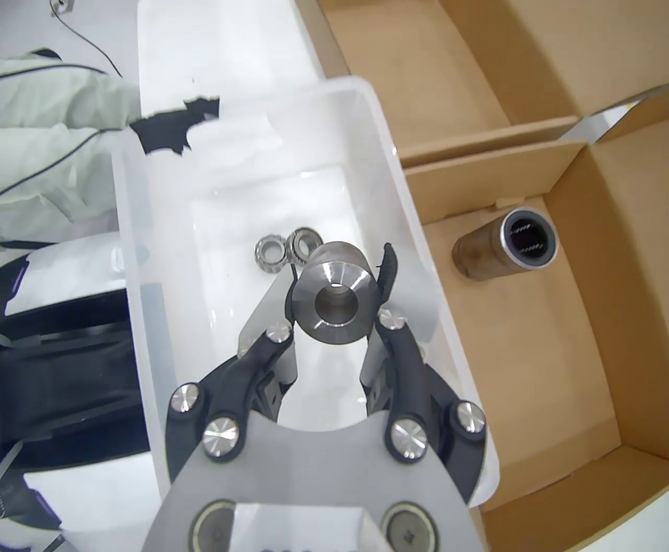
[request] With x increasing rightward, is the step dx from the image centre to the brown cardboard box at <567, 345> positive?
A: no B: yes
[reply] B
[request] Splitting the photo down the middle, which half would be wrong to throw away if the part of the brown cardboard box at <567, 345> is needed, right or left?
A: left B: right
[reply] B
